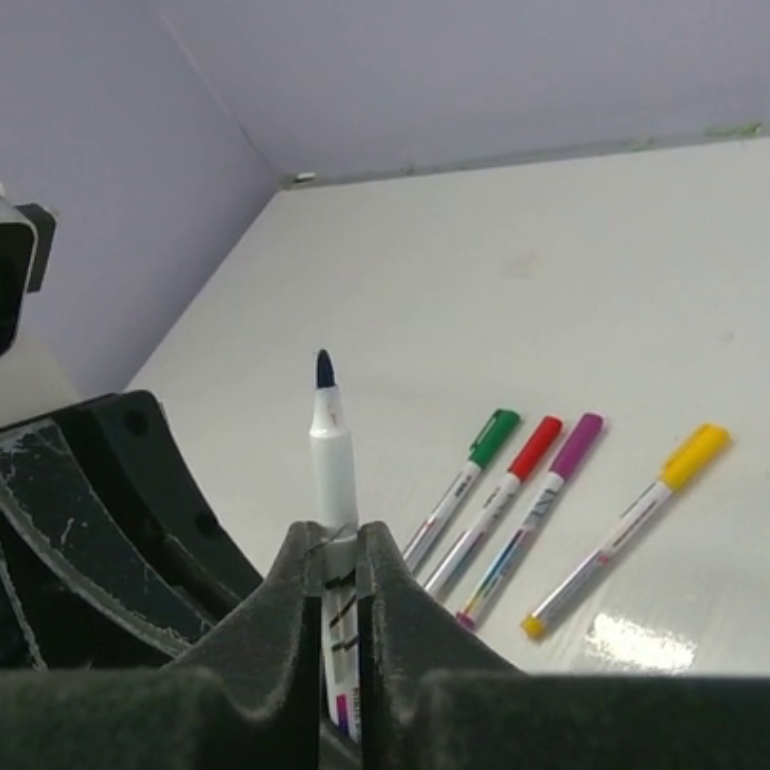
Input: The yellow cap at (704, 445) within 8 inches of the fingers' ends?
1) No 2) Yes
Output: 1
